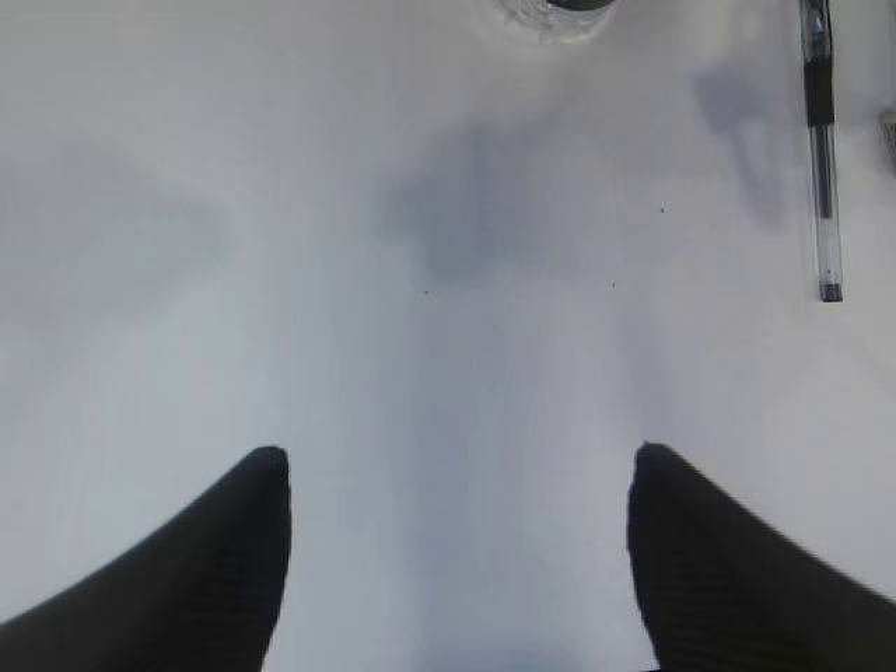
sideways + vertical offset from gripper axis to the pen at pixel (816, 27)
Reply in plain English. Just 0.167 m right and 0.081 m up.
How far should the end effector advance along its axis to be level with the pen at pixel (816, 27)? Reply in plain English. I'd say 0.249 m.
